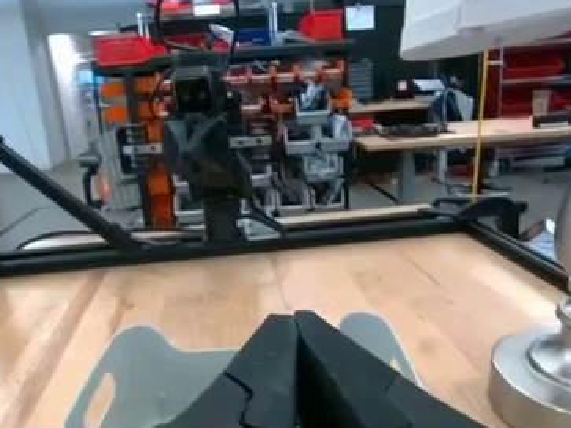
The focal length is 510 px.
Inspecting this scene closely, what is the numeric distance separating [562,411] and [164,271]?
501 mm

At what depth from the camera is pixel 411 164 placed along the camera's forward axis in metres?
2.644

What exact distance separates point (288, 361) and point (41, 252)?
30.39 inches

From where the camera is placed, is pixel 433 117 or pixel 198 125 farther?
pixel 433 117

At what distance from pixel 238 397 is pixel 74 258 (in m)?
0.714

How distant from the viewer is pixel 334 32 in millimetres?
2335

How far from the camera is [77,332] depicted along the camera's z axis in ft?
1.714

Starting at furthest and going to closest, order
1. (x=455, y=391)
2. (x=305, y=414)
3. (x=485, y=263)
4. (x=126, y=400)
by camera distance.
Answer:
1. (x=485, y=263)
2. (x=455, y=391)
3. (x=126, y=400)
4. (x=305, y=414)

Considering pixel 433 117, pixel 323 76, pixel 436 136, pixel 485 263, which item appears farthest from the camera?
pixel 433 117

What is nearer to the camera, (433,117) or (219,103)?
(219,103)

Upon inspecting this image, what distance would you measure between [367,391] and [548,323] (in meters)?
0.503

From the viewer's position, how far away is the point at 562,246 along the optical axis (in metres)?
0.348

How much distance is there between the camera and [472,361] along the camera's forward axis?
0.444 metres

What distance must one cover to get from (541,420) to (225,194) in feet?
1.632

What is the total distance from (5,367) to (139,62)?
7.264 ft

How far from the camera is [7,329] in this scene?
0.533 meters

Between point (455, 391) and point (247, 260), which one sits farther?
point (247, 260)

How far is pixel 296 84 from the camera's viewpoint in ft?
7.132

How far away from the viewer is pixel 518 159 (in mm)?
4122

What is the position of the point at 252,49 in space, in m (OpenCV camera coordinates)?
(-0.145, -0.687, 2.168)

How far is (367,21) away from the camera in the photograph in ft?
12.409

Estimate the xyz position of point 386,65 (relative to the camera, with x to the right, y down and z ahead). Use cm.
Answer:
(72.6, -108.4, 386.4)

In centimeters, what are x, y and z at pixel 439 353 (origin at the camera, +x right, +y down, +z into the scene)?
(13.6, 12.4, 45.7)
